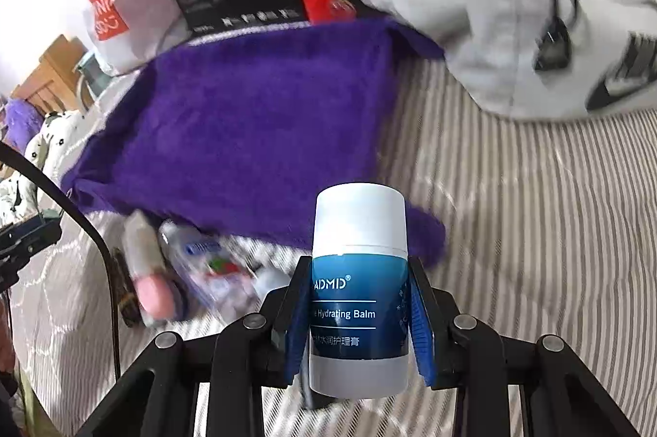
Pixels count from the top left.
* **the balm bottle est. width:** 3.1 centimetres
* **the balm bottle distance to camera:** 9.5 centimetres
